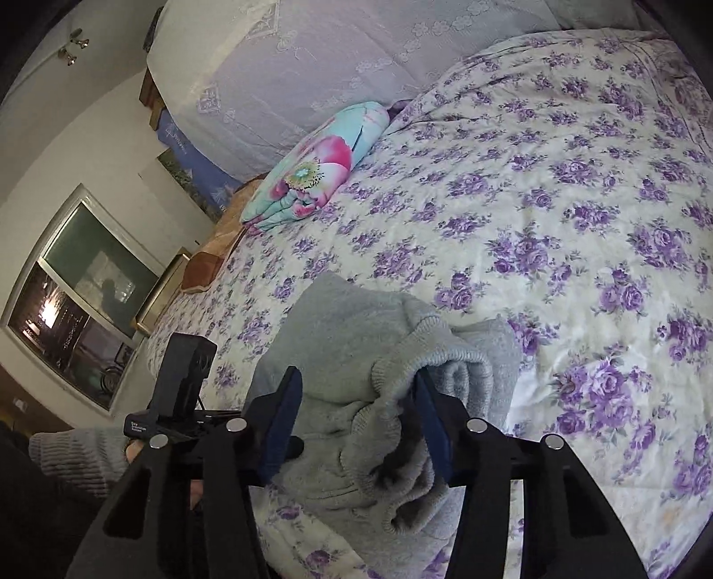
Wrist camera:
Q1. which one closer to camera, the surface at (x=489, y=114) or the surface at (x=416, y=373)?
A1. The surface at (x=416, y=373)

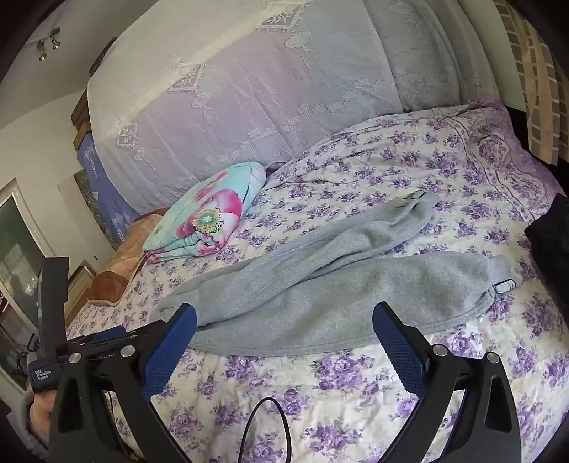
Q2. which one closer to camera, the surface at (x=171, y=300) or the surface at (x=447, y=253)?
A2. The surface at (x=447, y=253)

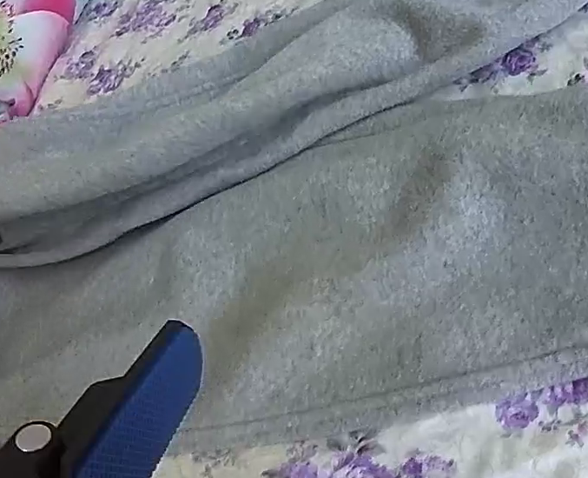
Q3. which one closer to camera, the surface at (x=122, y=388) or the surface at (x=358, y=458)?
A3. The surface at (x=122, y=388)

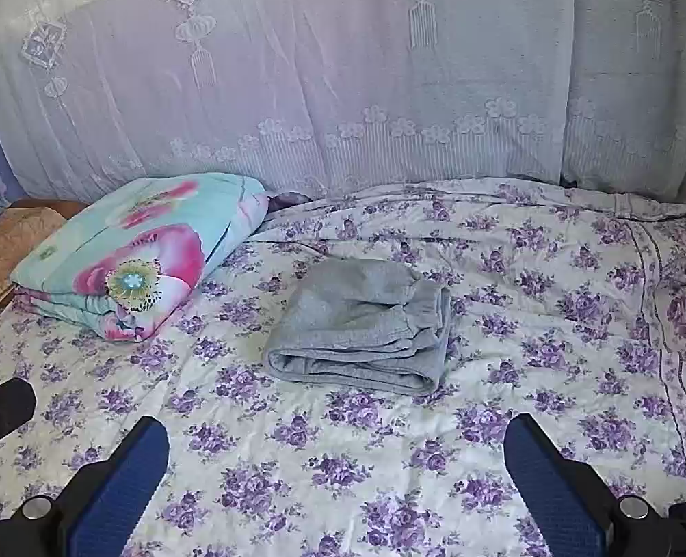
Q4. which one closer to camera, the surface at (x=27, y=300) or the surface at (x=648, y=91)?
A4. The surface at (x=648, y=91)

